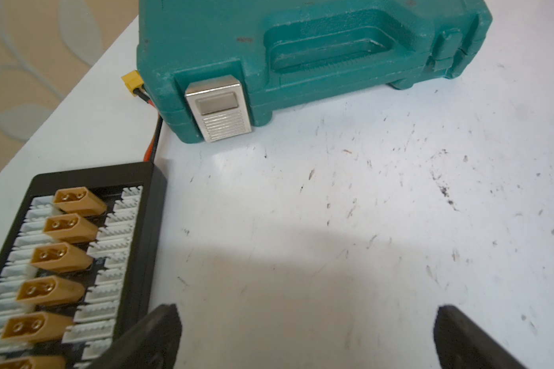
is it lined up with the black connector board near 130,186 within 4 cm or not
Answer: No.
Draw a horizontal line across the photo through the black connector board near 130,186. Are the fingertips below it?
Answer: Yes.
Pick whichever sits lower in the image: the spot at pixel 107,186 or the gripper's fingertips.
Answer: In the image, the gripper's fingertips appear lower than the spot at pixel 107,186.
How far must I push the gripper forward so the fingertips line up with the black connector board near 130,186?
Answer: About 69 mm along the axis.
